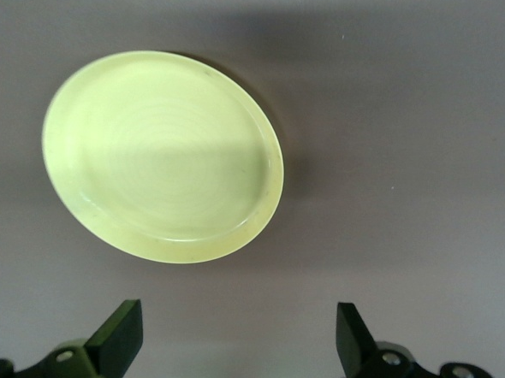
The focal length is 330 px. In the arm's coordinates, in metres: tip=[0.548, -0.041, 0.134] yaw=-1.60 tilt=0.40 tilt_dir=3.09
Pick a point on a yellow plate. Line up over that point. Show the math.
Yellow plate: pixel (164, 155)
Going straight down, the gripper lands at: (250, 181)
Error right in the image ~ -0.071 m
Error up in the image ~ 0.024 m
Image right, in the arm's axes = (cos(yaw), sin(yaw)) = (cos(-1.60), sin(-1.60)) = (-0.029, -1.000)
Image up, in the arm's axes = (-sin(yaw), cos(yaw)) = (1.000, -0.029)
Move = error right * image right + error up * image up = -0.071 * (-0.029, -1.000) + 0.024 * (1.000, -0.029) = (0.026, 0.070) m
New position = tip + move = (0.548, -0.041) + (0.026, 0.070) = (0.574, 0.029) m
Length of the move = sqrt(0.026**2 + 0.070**2) = 0.075 m
Lined up already (within 0.02 m)? 0.075 >= 0.02, so no
